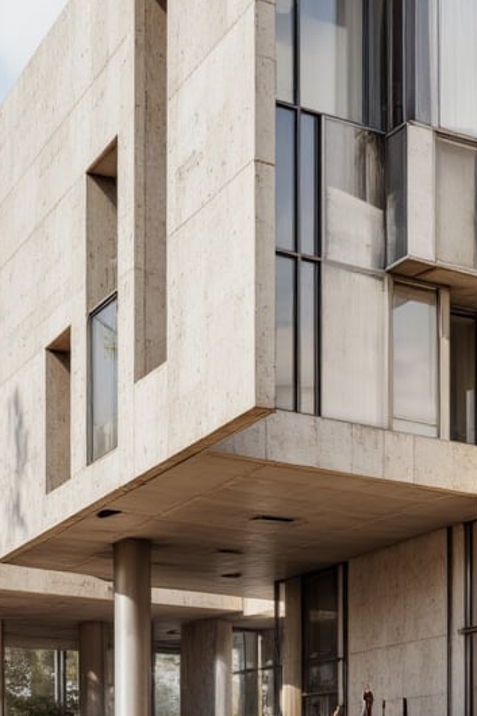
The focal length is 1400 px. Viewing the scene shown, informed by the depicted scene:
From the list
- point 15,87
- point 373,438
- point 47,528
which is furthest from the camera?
point 15,87

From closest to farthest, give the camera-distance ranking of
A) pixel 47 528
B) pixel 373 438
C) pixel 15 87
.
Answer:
pixel 373 438, pixel 47 528, pixel 15 87

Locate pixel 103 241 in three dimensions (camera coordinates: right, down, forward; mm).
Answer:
(-2668, -2315, 28236)

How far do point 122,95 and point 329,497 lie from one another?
327 inches

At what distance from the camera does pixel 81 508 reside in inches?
1036

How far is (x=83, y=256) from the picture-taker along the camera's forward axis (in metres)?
28.0

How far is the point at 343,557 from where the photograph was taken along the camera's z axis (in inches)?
1210

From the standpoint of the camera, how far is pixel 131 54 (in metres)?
25.9

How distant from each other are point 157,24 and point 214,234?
634 centimetres

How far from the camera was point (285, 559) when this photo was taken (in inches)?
1225

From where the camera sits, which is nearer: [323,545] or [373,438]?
[373,438]

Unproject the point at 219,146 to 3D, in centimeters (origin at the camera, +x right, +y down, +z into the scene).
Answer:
(-28, -323, 2163)

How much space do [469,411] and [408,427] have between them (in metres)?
2.95

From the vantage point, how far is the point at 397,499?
2481 cm

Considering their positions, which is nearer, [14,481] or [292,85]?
[292,85]

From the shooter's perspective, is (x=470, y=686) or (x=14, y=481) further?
(x=14, y=481)

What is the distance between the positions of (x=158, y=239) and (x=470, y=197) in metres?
5.61

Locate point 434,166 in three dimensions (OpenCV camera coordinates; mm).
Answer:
(3426, -3343, 24464)

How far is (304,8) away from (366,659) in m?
13.7

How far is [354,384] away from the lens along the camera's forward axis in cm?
2392

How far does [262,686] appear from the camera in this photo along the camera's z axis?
136 feet

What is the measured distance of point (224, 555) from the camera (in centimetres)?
3076

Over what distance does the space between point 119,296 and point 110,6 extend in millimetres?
5977
